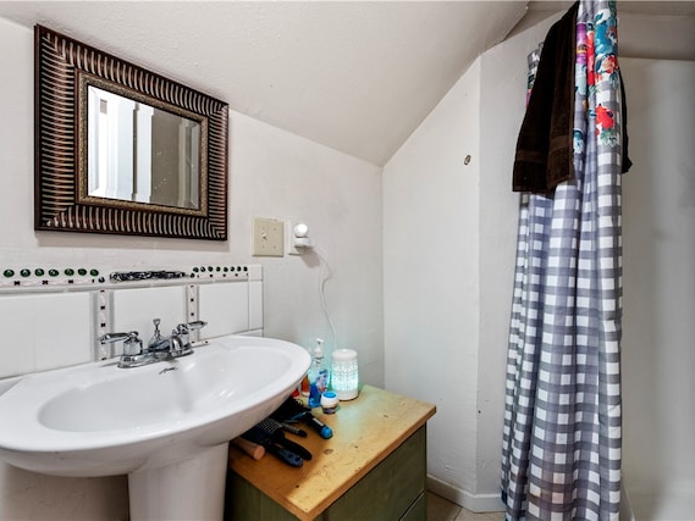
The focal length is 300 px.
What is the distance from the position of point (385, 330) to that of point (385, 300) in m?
0.15

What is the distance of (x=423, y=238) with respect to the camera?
1323 millimetres

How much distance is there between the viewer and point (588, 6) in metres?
0.87

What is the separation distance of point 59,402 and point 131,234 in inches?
14.3

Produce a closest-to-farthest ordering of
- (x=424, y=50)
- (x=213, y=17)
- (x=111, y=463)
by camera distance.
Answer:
(x=111, y=463) → (x=213, y=17) → (x=424, y=50)

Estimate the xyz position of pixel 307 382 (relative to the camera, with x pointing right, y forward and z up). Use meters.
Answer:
(-0.13, 1.02, -0.41)

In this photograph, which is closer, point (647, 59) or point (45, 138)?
point (45, 138)

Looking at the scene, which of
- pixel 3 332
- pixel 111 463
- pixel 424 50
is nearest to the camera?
pixel 111 463

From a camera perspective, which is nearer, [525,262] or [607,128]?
[607,128]

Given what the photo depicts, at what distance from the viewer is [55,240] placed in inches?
24.9

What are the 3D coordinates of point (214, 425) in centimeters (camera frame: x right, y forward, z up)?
(-19, 43, -23)

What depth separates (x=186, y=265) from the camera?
0.82m

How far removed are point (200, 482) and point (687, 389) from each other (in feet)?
5.47

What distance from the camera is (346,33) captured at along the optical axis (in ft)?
2.93

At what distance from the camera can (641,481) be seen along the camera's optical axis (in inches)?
43.4

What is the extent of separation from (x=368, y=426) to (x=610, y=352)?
2.36 feet

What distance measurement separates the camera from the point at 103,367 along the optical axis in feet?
2.13

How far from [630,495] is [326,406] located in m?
1.20

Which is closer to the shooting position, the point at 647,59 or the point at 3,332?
the point at 3,332

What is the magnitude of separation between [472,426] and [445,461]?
0.22 metres

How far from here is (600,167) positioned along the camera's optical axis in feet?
2.73

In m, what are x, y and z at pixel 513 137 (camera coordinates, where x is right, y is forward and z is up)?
(0.64, 1.13, 0.48)

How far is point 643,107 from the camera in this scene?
1129 mm
